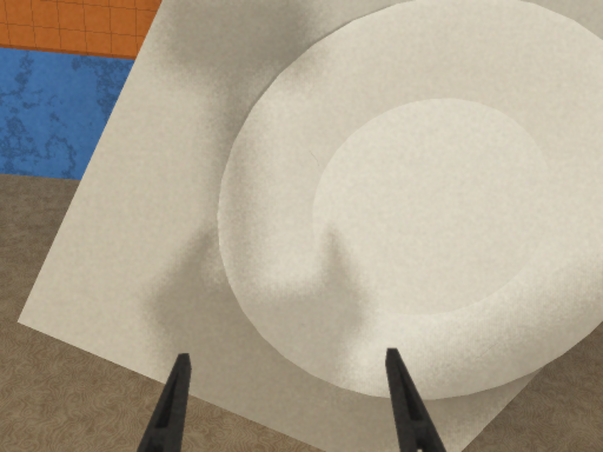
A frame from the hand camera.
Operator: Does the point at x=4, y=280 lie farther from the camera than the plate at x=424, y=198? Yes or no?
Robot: Yes
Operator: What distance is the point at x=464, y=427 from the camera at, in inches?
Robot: 12.9 in
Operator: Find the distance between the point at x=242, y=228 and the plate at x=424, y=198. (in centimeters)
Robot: 8.4 cm
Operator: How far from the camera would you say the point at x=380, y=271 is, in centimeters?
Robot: 27.6 cm
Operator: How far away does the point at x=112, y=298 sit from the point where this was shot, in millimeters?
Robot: 286 mm
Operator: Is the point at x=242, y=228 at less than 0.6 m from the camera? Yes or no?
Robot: Yes
